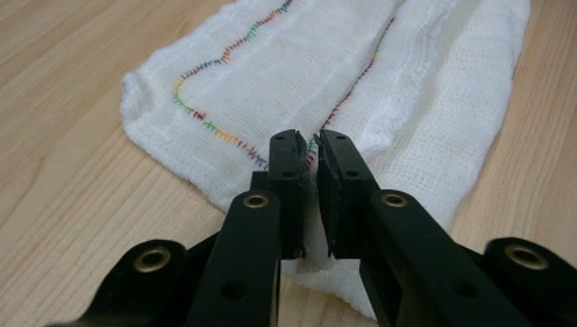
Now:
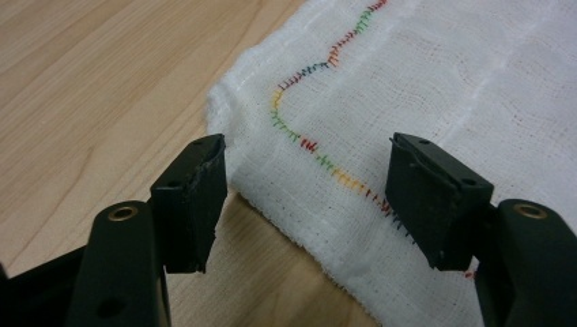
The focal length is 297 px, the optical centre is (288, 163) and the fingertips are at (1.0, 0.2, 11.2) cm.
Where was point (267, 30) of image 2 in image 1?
[179, 37]
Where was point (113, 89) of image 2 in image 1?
[58, 109]
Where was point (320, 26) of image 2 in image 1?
[219, 34]
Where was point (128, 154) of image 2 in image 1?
[77, 159]
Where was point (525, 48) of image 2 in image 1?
[366, 49]
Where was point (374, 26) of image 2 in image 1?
[260, 35]
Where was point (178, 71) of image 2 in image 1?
[115, 89]
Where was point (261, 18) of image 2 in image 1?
[182, 34]
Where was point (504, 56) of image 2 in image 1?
[351, 54]
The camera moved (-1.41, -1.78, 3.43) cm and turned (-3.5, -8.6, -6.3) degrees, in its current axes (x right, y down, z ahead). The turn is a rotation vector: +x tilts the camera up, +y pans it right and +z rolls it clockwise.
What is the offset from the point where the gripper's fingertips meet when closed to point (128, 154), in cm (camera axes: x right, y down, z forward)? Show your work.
In image 1: (77, 159)
Lens distortion: small
Without the rotation = (77, 159) rotated by (3.5, 8.6, 6.3) degrees = (140, 123)
Parallax in y = 123 - 154 = -31 px
Pixels from centre = 123 - 163 = -40 px
Depth = (focal length * move down - pixels from centre * move ahead) / parallax = (297 * (-1.78) - (-40) * 3.43) / (-31) = (-528.66 - (-137.2)) / (-31) = -391.46 / (-31) = 12.6 cm
Right of the camera = (x - centre x) * depth / focal length = (128 - 288) * 12.6 / 297 = -6.8 cm
Down from the camera = (y - centre y) * depth / focal length = (154 - 163) * 12.6 / 297 = -0.4 cm
Offset = (right, down, depth) - fingertips = (-6.8, -0.4, 12.6) - (1.0, 0.2, 11.2) = (-7.8, -0.6, 1.4) cm
Between the fingers? no
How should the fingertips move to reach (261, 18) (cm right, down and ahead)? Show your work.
In image 1: (182, 34)
Lens distortion: small, but the parallax is too slight for a reliable depth
Depth: about 14.6 cm
Right of the camera = (x - centre x) * depth / focal length = (261 - 288) * 14.6 / 297 = -1.3 cm
Down from the camera = (y - centre y) * depth / focal length = (18 - 163) * 14.6 / 297 = -7.1 cm
Offset = (right, down, depth) - fingertips = (-1.3, -7.1, 14.6) - (1.0, 0.2, 11.2) = (-2.3, -7.3, 3.4) cm
Between the fingers? no
